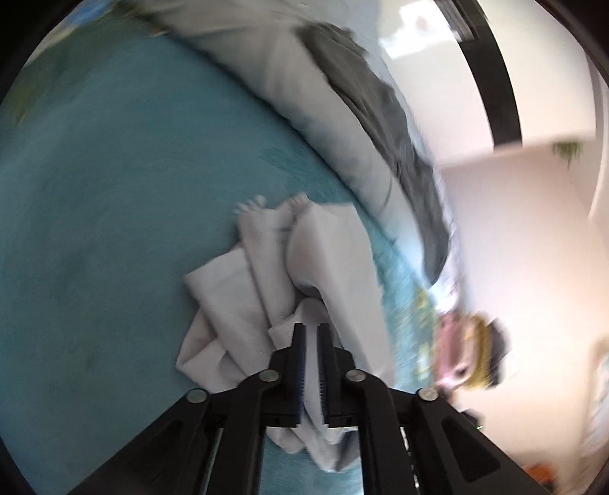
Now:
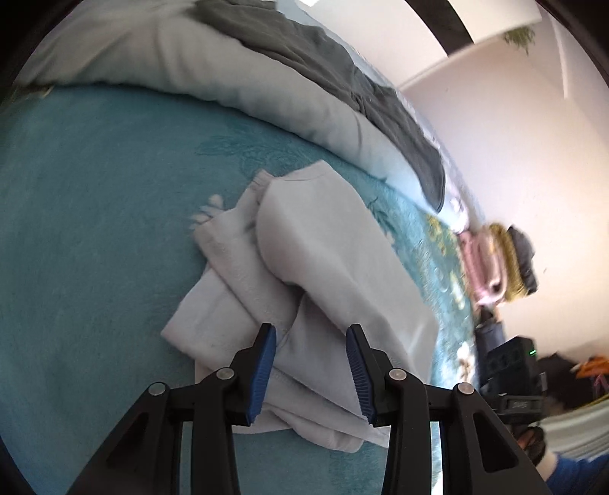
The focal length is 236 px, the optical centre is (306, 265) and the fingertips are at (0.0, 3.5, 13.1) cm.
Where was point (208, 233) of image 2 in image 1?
[251, 219]
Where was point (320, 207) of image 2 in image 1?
[340, 240]
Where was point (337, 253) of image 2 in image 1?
[341, 280]
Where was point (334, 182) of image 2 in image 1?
[355, 226]
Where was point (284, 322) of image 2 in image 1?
[284, 311]
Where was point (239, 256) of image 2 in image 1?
[268, 247]
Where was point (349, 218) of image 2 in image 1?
[357, 259]
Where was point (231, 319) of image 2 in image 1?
[243, 293]
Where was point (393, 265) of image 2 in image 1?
[376, 312]
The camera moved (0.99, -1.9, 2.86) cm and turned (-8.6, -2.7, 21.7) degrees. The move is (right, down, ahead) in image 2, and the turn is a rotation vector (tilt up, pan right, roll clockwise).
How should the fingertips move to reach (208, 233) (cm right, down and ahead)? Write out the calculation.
In image 1: (251, 219)
Lens distortion: too large to triangulate
Depth ~ 12.2 cm
Right of the camera ~ -5.5 cm
Down from the camera ~ -1.8 cm
From the fingertips = (right, down, depth) - fingertips = (-5.5, -1.8, 12.2) - (0.0, 3.5, 13.1) = (-5.5, -5.3, -0.9) cm
Between the fingers? no
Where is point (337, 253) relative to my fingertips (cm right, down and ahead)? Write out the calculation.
In image 1: (341, 280)
Lens distortion: small
Corrected for the turn = (341, 280) rotated by (8.6, 2.7, -21.7) degrees = (349, 229)
Parallax in y = 229 - 253 = -24 px
Pixels from centre = 229 - 265 = -36 px
Depth = (focal length * move down - pixels from centre * move ahead) / parallax = (236 * (-1.9) - (-36) * 2.86) / (-24) = (-448.4 - (-102.96)) / (-24) = -345.44 / (-24) = 14.4 cm
Right of the camera = (x - centre x) * depth / focal length = (337 - 306) * 14.4 / 236 = 1.9 cm
Down from the camera = (y - centre y) * depth / focal length = (253 - 265) * 14.4 / 236 = -0.7 cm
From the fingertips = (right, down, depth) - fingertips = (1.9, -0.7, 14.4) - (0.0, 3.5, 13.1) = (1.9, -4.2, 1.3) cm
Between the fingers? no
